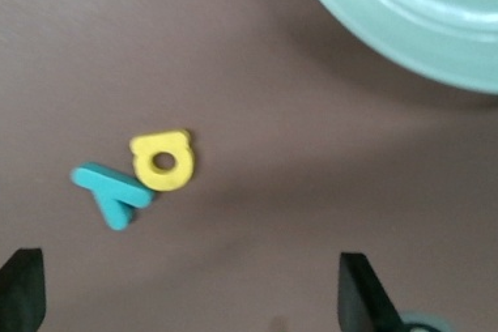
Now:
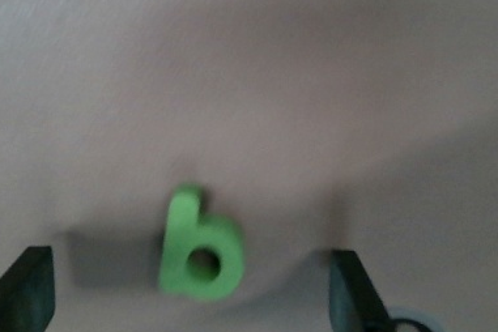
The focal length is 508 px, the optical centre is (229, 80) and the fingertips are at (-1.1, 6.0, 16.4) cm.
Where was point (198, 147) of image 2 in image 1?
[290, 313]
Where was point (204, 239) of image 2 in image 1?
out of view
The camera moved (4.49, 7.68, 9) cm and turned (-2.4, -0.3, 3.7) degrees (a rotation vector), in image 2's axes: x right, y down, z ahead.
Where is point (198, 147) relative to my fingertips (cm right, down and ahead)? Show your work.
In image 1: (290, 313)
Lens distortion: small
Corrected for the turn = (290, 313) rotated by (2.4, 0.3, -3.7) degrees = (306, 283)
Disparity in y = 283 − 147 = 136 px
Pixels from centre = 283 − 80 = 203 px
Depth = (focal length × move down − pixels from centre × move ahead) / disparity = (508 × 7.68 − 203 × 9) / 136 = (3901.44 − 1827) / 136 = 2074.44 / 136 = 15.3 cm
Right of the camera = (x − centre x) × depth / focal length = (198 − 229) × 15.3 / 508 = -0.9 cm
Down from the camera = (y − centre y) × depth / focal length = (147 − 80) × 15.3 / 508 = 2.0 cm
Offset = (right, down, depth) − fingertips = (-0.9, 2.0, 15.3) − (-1.1, 6.0, 16.4) = (0.2, -4.0, -1.1) cm
Between the fingers? no
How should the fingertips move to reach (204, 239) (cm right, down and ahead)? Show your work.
In image 1: out of view, so can't triangulate
Depth by eye ≈ 14.5 cm
Right of the camera = (x − centre x) × depth / focal length = (204 − 229) × 14.5 / 508 = -0.7 cm
Down from the camera = (y − centre y) × depth / focal length = (239 − 80) × 14.5 / 508 = 4.5 cm
Offset = (right, down, depth) − fingertips = (-0.7, 4.5, 14.5) − (-1.1, 6.0, 16.4) = (0.4, -1.5, -1.9) cm
Between the fingers? maybe
